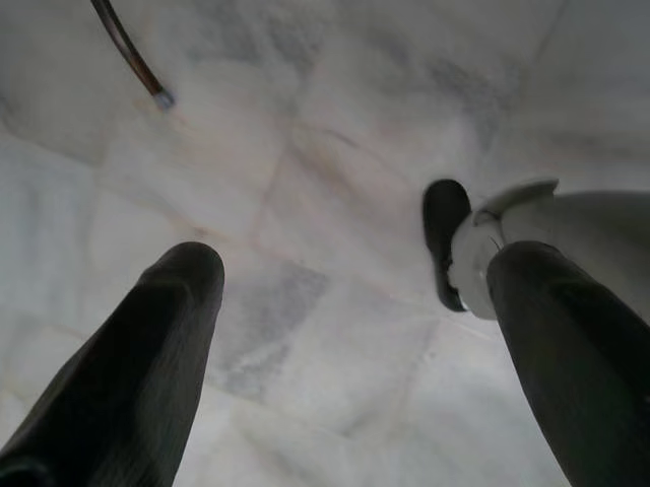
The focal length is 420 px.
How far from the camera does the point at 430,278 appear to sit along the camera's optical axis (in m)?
0.590

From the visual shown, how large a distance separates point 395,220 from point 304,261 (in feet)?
0.478

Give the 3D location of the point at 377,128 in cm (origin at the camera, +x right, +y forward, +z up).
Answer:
(6.9, 56.9, 16.0)

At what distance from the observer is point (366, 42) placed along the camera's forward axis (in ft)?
1.820

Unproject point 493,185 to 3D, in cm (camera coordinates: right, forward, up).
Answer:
(22.8, 56.3, 8.0)

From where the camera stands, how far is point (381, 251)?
592 mm

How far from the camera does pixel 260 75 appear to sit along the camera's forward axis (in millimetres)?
574

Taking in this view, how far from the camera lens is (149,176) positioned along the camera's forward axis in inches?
24.00

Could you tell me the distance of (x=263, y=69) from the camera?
572 mm

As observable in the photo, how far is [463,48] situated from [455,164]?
155 millimetres

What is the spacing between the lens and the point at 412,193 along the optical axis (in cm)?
57.6

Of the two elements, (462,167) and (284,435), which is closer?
(462,167)

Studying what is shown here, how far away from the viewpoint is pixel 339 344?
2.012 feet

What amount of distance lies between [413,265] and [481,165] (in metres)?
0.167

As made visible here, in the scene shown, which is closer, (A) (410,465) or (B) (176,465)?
(B) (176,465)

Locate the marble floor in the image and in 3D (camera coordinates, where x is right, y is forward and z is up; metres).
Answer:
(304, 151), at (-0.034, 0.583, 0.130)

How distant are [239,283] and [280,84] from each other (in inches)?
11.65
